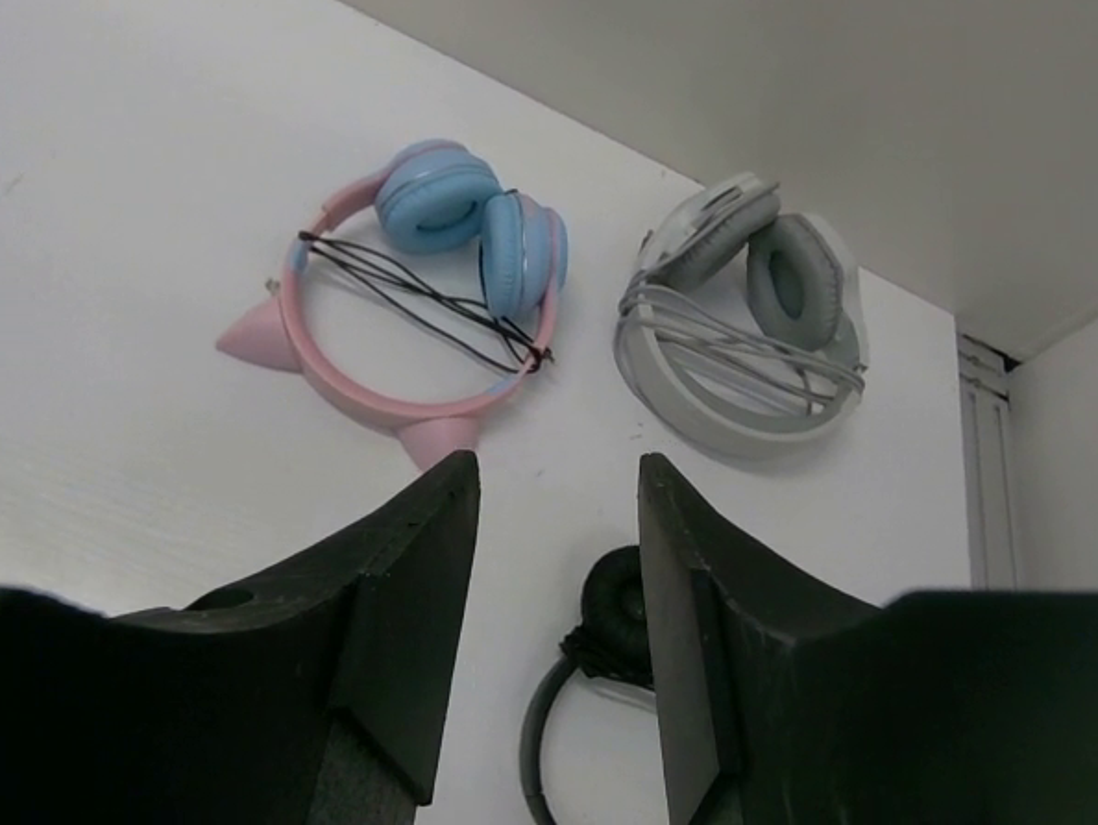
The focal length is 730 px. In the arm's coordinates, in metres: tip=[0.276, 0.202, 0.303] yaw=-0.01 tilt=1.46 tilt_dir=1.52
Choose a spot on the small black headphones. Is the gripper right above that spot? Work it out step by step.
Small black headphones: at (607, 648)
Going straight down, the gripper lands at: (406, 699)
Gap right in the image ≈ 0.104 m
Gap up in the image ≈ 0.027 m
Image right, in the arm's axes = (cos(yaw), sin(yaw)) = (cos(-0.01), sin(-0.01)) = (1.000, -0.010)
Image up, in the arm's axes = (-sin(yaw), cos(yaw)) = (0.010, 1.000)
Move = gap right * image right + gap up * image up = 0.104 * (1.000, -0.010) + 0.027 * (0.010, 1.000) = (0.104, 0.026) m
Target = tip + move = (0.276, 0.202) + (0.104, 0.026) = (0.380, 0.228) m
Distance to move = sqrt(0.104^2 + 0.026^2) = 0.107 m
Lined up (within 0.02 m)? 0.107 >= 0.02, so no
